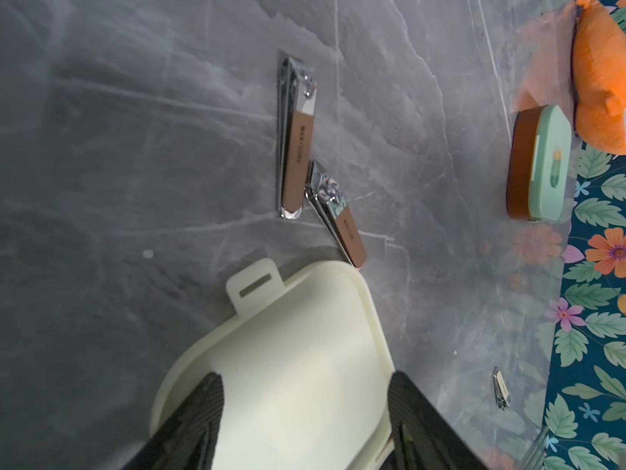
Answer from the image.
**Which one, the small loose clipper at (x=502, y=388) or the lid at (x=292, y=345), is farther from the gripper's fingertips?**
The small loose clipper

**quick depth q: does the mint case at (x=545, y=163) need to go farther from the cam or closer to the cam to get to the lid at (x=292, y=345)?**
Closer

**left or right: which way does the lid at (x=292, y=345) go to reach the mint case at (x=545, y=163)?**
Right

